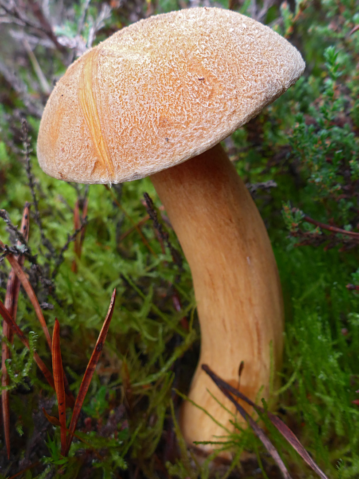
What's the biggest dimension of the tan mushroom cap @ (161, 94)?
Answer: 6.9 cm
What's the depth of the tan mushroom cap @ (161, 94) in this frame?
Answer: 9.8 cm
